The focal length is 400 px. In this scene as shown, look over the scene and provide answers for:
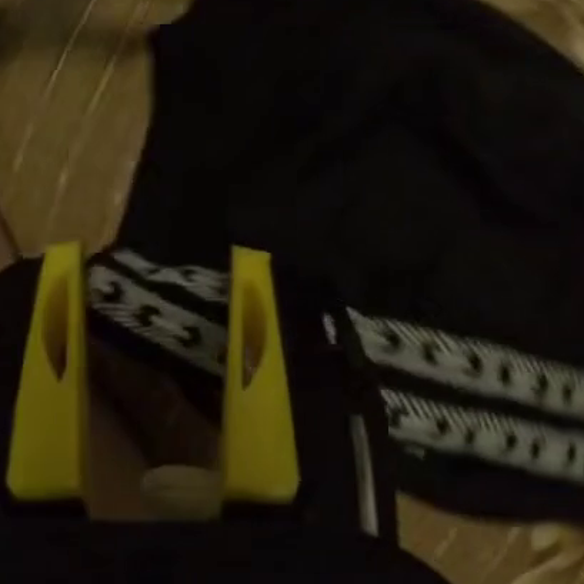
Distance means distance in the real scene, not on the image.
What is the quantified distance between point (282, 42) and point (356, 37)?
2.28 inches

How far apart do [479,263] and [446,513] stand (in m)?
0.187

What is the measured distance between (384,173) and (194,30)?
0.627 feet

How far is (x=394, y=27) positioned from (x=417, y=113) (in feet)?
0.235

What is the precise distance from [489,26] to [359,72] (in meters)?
0.121

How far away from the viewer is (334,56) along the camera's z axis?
0.907ft

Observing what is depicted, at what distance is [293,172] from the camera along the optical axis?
0.911 feet

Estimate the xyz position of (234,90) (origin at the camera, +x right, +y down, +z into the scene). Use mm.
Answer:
(-37, -152, 279)

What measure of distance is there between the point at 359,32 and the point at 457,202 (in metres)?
0.146

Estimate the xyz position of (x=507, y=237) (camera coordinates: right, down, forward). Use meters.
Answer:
(0.158, -0.035, 0.277)

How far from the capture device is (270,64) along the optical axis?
27.8 cm

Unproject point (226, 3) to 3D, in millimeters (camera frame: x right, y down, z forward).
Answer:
(-39, -240, 281)

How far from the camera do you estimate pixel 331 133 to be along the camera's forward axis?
0.918ft

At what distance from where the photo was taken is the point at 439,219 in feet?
0.910

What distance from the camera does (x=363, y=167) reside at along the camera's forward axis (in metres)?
0.280

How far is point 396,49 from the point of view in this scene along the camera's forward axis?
273mm

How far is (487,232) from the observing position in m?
0.279

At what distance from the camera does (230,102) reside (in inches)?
10.98
